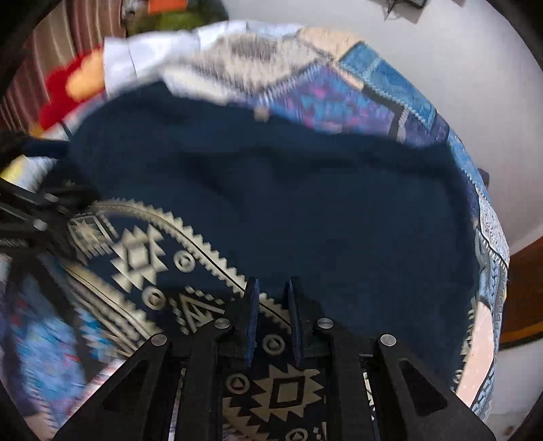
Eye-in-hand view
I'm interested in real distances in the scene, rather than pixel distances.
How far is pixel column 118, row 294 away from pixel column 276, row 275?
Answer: 9.9 centimeters
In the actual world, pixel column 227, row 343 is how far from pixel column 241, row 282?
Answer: 5.6 centimeters
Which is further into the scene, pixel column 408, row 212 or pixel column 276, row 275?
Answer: pixel column 408, row 212
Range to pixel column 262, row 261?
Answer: 13.2 centimeters
